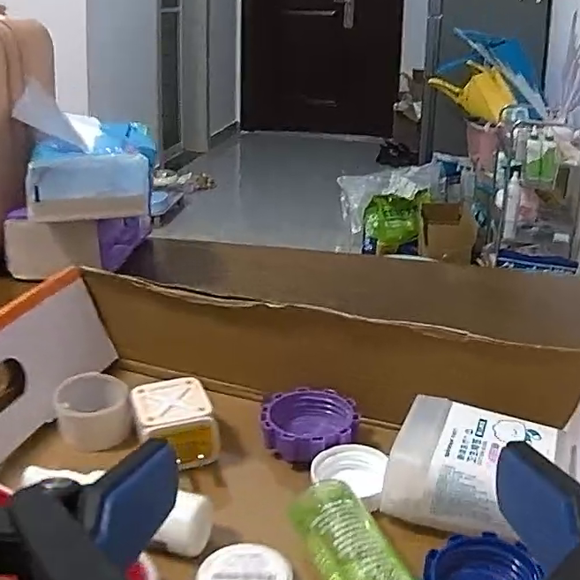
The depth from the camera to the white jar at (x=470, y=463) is 28.4cm.
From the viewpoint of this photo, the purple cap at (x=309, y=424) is 35.4cm away.
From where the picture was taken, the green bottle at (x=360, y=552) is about 25.3cm away.
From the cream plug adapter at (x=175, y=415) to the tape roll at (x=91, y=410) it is 6.9cm.
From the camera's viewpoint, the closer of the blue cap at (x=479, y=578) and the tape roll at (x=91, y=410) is the blue cap.
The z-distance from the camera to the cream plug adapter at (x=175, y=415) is 32.6cm.
